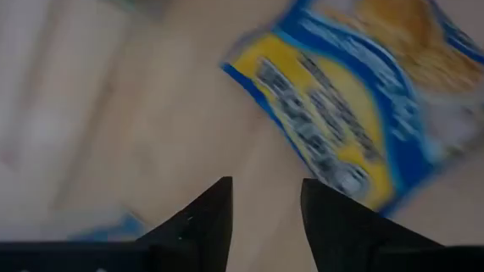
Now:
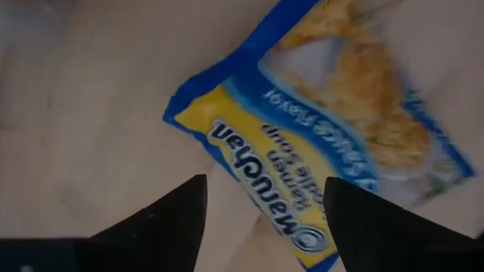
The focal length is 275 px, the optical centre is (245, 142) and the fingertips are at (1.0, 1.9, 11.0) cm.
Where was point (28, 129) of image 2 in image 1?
[125, 90]
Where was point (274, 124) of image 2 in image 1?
[310, 52]
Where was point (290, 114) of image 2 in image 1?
[325, 39]
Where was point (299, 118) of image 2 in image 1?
[334, 42]
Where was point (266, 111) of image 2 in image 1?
[302, 39]
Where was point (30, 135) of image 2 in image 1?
[125, 95]
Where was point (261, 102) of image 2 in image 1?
[297, 32]
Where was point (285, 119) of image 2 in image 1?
[320, 44]
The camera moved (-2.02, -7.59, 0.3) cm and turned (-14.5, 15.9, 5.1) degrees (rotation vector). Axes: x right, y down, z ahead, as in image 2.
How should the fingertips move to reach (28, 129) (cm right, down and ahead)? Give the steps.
Same point in image 1: (125, 90)
Lens distortion: small
With the camera's turn undone = (125, 90) rotated by (14.5, -15.9, -5.1) degrees = (-9, 12)
Disparity in y = 12 − 129 = -117 px
Pixels from centre = 12 − 142 = -130 px
Depth = (focal length × move down − pixels from centre × move ahead) / disparity = (275 × (-7.59) − (-130) × 0.3) / (-117) = (-2087.25 − (-39)) / (-117) = -2048.25 / (-117) = 17.5 cm
Right of the camera ≈ -14.0 cm
Down from the camera ≈ -0.9 cm
From the fingertips = (right, down, depth) − fingertips = (-14.0, -0.9, 17.5) − (1.0, 1.9, 11.0) = (-15.0, -2.8, 6.5) cm
Would closing now pinch that exact spot? no
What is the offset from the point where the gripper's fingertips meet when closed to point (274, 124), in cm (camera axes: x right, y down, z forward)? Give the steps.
Same point in image 1: (310, 52)
Lens distortion: small
With the camera's turn undone = (310, 52) rotated by (14.5, -15.9, -5.1) degrees = (223, -34)
Disparity in y = -34 − 124 = -158 px
Pixels from centre = -34 − 142 = -176 px
Depth = (focal length × move down − pixels from centre × move ahead) / disparity = (275 × (-7.59) − (-176) × 0.3) / (-158) = (-2087.25 − (-52.8)) / (-158) = -2034.45 / (-158) = 12.9 cm
Right of the camera = (x − centre x) × depth / focal length = (274 − 245) × 12.9 / 275 = 1.4 cm
Down from the camera = (y − centre y) × depth / focal length = (124 − 142) × 12.9 / 275 = -0.8 cm
From the fingertips = (right, down, depth) − fingertips = (1.4, -0.8, 12.9) − (1.0, 1.9, 11.0) = (0.4, -2.7, 1.9) cm
Would closing now pinch that exact spot? no
